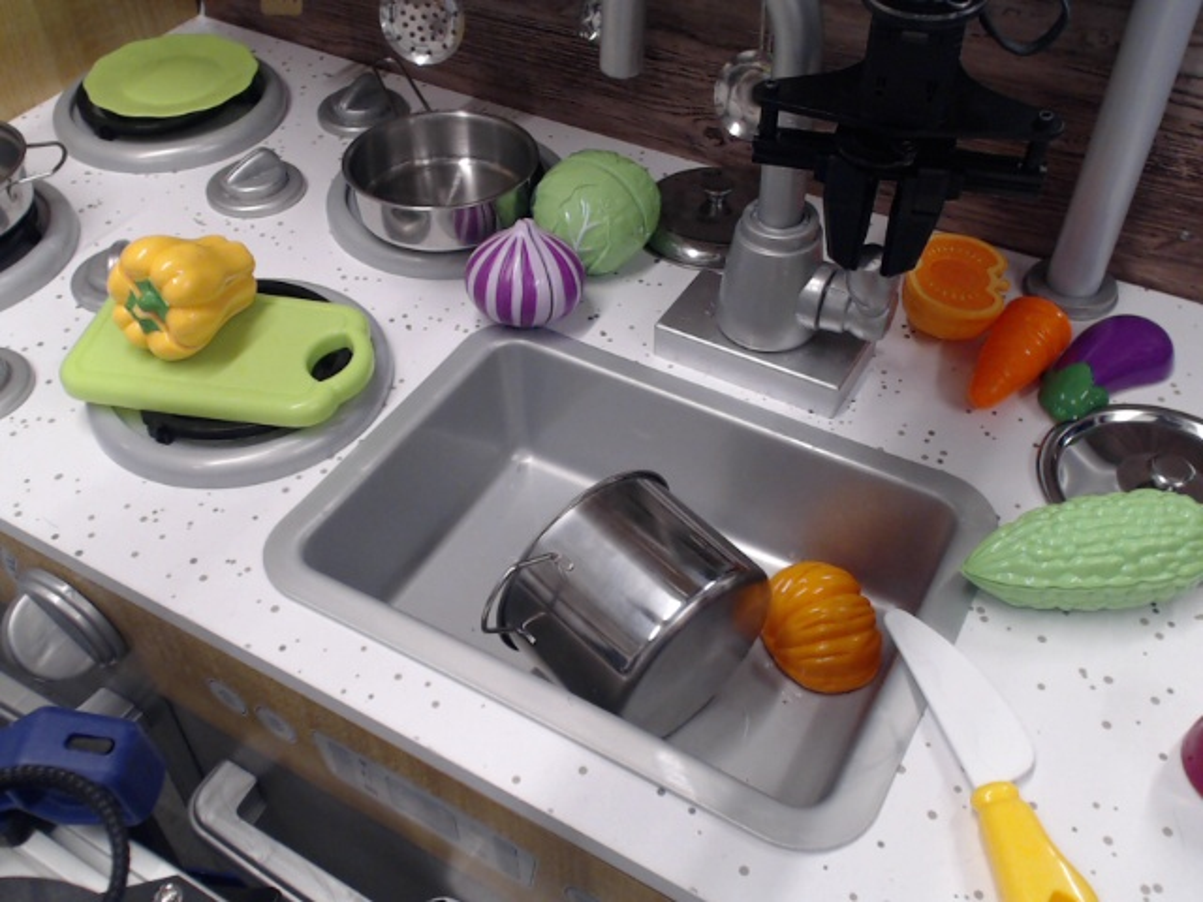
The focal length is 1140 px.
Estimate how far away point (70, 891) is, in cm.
25.7
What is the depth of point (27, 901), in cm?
25.6
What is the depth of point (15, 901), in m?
0.26
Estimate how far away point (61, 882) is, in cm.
25.9
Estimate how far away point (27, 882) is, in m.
0.26
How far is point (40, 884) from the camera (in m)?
0.26
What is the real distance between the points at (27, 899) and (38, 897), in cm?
0.2
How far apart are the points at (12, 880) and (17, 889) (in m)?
0.003
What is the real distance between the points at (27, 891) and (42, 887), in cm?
0.3
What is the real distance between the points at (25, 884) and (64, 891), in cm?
1.0
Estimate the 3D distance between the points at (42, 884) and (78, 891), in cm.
0.9
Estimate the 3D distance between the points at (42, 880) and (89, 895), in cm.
1.2
